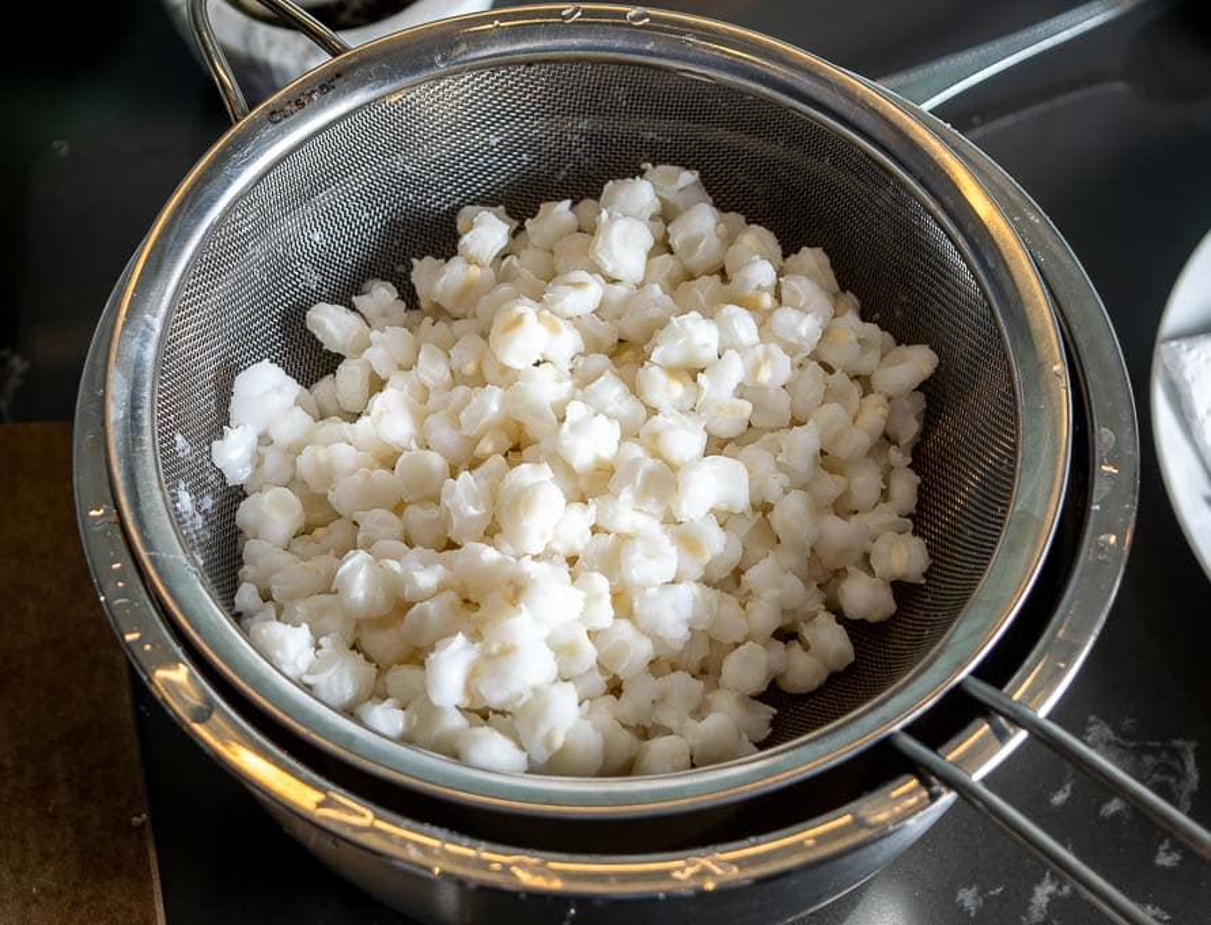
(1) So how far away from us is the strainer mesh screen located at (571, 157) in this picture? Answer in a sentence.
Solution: The z-distance from the camera to the strainer mesh screen located at (571, 157) is 43.0 cm.
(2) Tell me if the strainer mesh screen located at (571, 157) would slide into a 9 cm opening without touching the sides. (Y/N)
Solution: N
